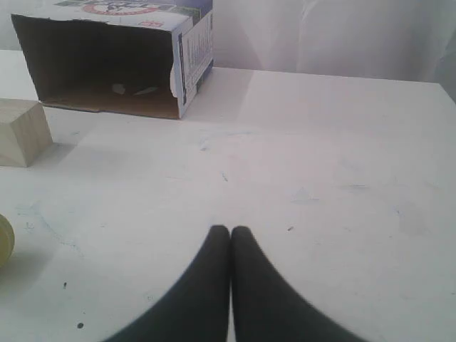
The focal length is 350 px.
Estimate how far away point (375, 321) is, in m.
0.279
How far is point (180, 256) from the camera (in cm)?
33.1
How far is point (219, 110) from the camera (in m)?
0.586
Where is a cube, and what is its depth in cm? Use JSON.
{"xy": [22, 130], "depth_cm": 43.5}
